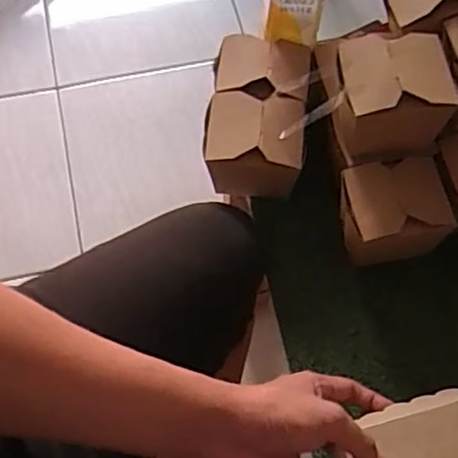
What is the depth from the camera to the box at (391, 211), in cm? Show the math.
Edges: (340, 217), (455, 217)
Physical size across the line of sight ≈ 11.6 cm
Size in the image = 455 − 340 = 115 px
Focal length ≈ 630 px
Depth = focal length × physical size ÷ size in the image = 630 × 11.6 ÷ 115 = 63.5 cm
